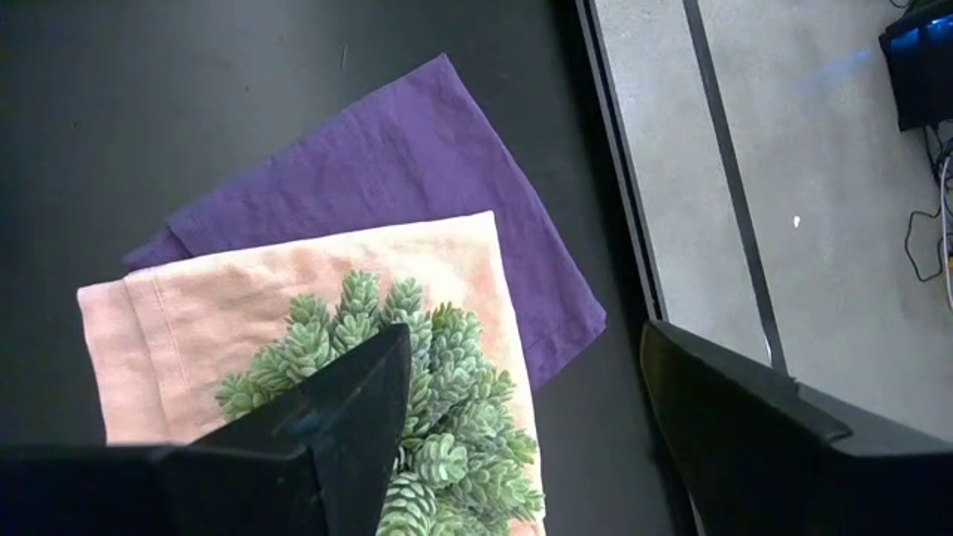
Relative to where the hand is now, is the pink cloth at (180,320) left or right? Left.
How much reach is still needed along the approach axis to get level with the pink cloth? 0.141 m.
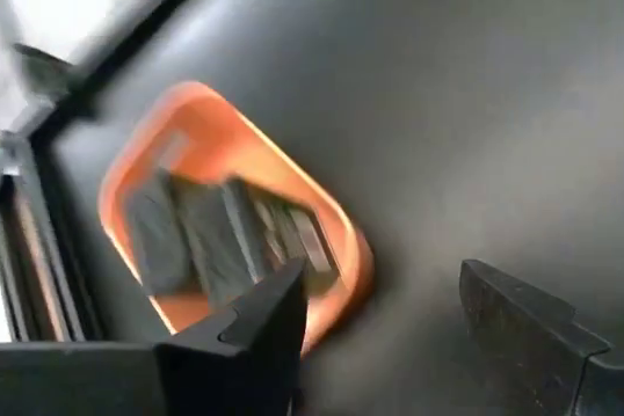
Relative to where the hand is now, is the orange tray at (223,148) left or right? Left.
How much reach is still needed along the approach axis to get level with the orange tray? 0.147 m.
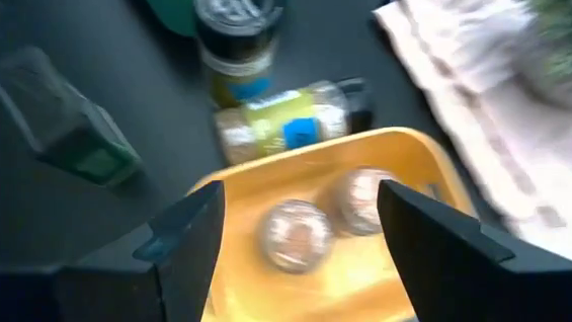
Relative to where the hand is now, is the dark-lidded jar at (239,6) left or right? Left.
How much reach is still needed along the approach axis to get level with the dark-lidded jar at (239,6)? 0.079 m.
